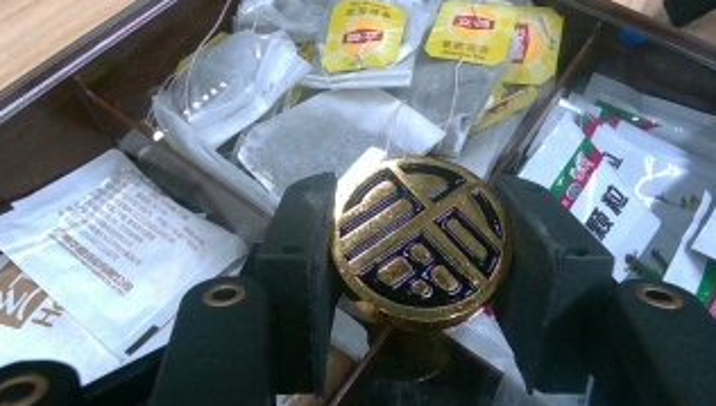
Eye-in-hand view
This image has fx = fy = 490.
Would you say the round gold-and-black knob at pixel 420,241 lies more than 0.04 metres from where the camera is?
Yes.

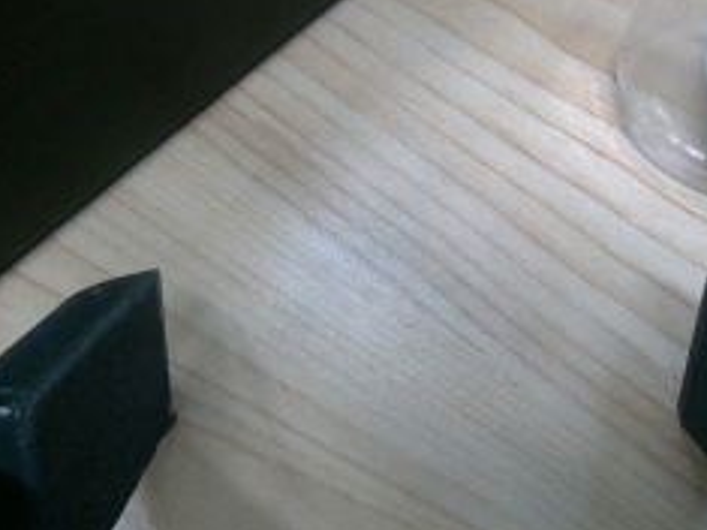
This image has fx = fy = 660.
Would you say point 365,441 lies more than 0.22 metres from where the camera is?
No.

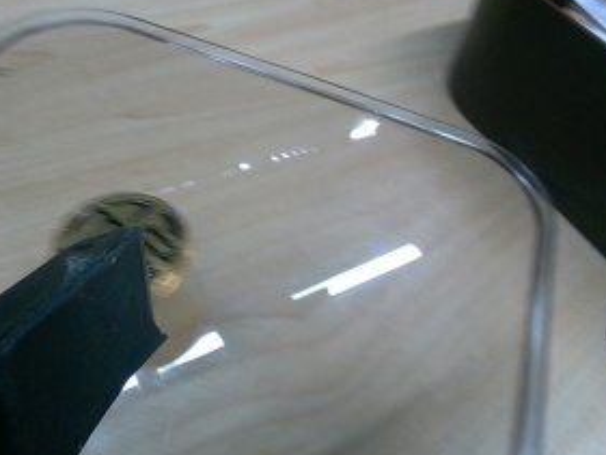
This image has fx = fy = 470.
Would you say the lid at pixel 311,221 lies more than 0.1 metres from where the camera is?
Yes.

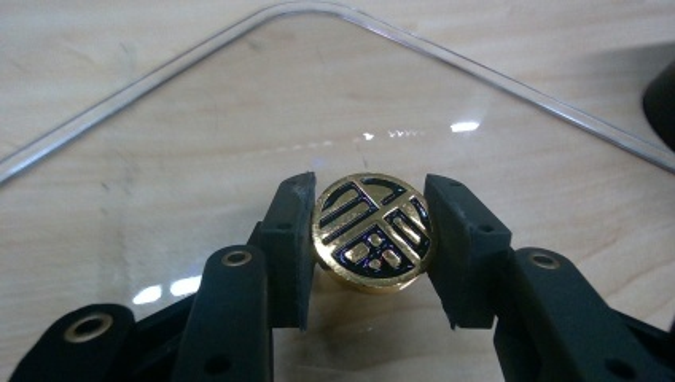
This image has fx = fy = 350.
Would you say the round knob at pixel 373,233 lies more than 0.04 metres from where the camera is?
Yes.

